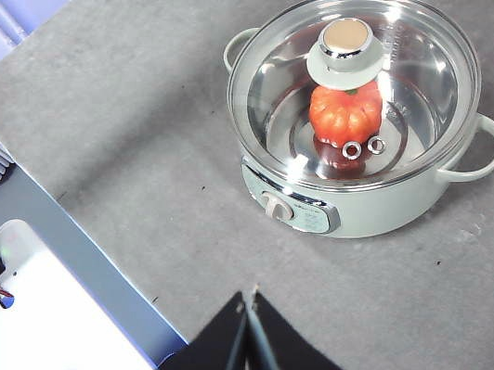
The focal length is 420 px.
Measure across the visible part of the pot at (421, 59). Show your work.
Actual span ~ 23.0 cm
Edges: (243, 152), (479, 70)
Span in the image = sqrt((479 - 243)**2 + (152 - 70)**2) = 250 px
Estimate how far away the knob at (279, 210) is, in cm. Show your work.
Actual span ~ 3.5 cm
Edges: (263, 199), (290, 218)
Span in the image = sqrt((290 - 263)**2 + (218 - 199)**2) = 33 px
Depth = focal length * actual span / span in the image = 420 * 3.5 / 33 = 44.5 cm
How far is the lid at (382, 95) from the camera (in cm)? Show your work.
Actual span ~ 23.7 cm
Edges: (228, 95), (478, 95)
Span in the image = 478 - 228 = 250 px
Depth = focal length * actual span / span in the image = 420 * 23.7 / 250 = 39.8 cm
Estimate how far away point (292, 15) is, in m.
0.456
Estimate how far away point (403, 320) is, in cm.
44.4
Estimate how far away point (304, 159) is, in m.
0.513
